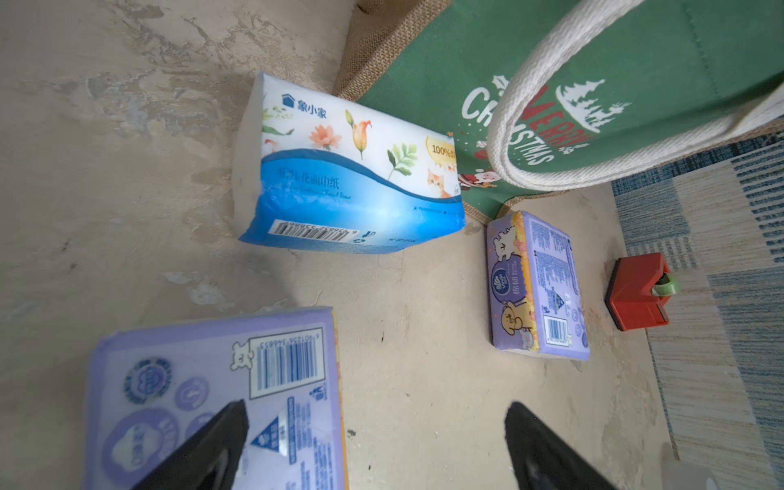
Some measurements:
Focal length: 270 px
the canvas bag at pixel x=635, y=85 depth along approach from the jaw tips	4.7 inches
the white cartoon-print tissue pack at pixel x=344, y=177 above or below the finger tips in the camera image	above
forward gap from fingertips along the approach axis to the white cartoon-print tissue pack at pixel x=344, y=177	2.9 inches
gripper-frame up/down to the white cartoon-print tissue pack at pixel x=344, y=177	2.0 inches up
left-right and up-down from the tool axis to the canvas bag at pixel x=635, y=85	6.0 inches right, 3.6 inches up
